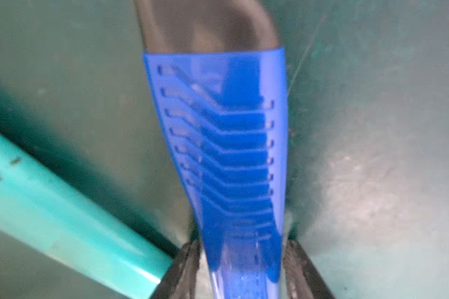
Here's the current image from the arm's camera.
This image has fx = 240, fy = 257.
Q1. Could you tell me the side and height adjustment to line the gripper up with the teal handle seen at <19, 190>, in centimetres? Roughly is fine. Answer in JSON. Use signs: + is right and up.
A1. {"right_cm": -7, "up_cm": 4}

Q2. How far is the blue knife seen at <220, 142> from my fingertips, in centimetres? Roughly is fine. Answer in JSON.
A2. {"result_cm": 6}

